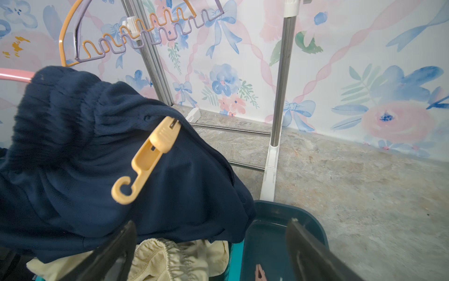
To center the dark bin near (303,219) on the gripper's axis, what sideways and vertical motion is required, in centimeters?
right 19.1, down 20.6
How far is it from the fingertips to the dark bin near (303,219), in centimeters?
32.9
